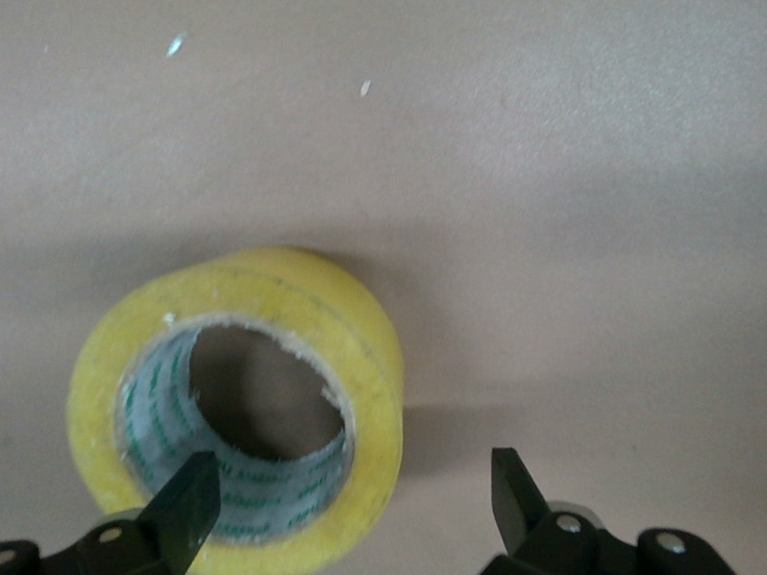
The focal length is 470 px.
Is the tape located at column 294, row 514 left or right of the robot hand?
Left, that's it.
